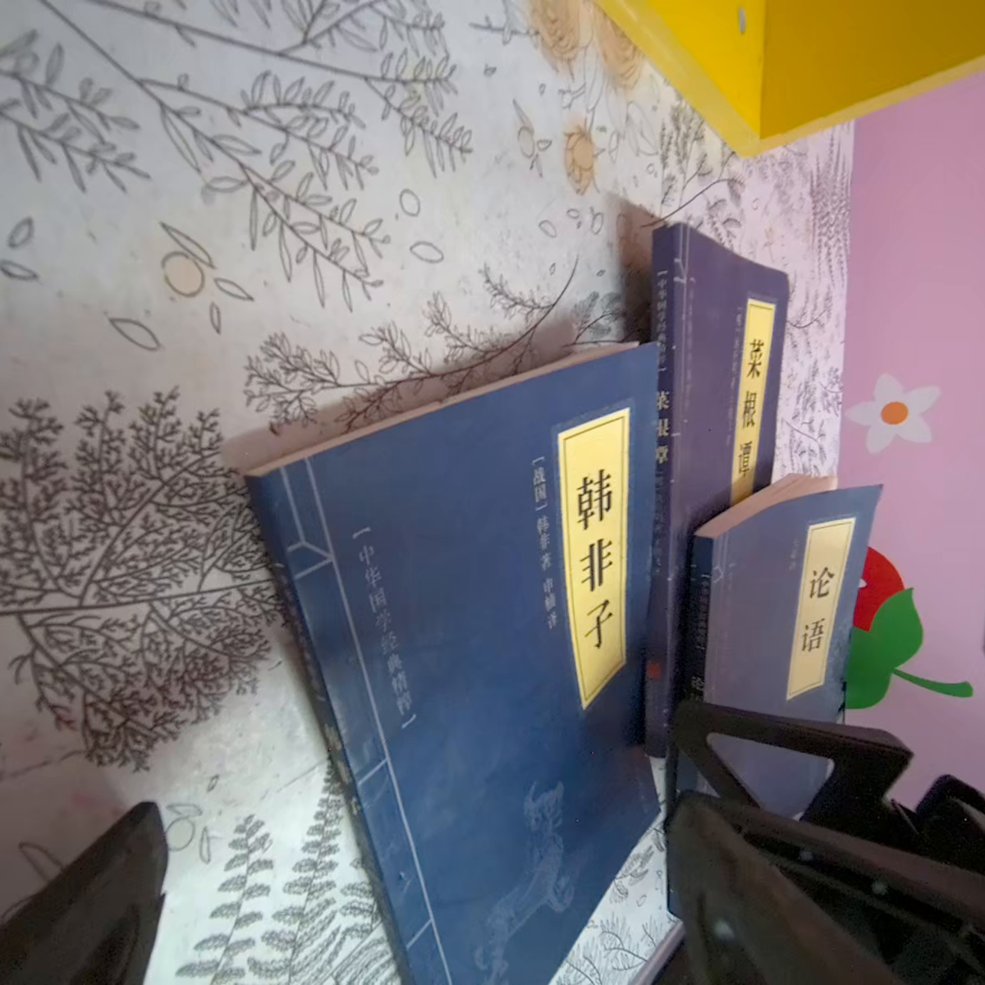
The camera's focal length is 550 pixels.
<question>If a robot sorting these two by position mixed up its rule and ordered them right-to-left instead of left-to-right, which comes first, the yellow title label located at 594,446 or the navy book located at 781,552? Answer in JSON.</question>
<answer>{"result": "the navy book"}</answer>
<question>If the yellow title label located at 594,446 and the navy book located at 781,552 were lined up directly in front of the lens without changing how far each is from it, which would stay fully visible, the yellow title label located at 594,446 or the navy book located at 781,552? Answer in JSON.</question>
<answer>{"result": "the yellow title label"}</answer>
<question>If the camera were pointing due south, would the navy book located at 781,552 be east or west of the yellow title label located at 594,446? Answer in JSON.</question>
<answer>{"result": "west"}</answer>
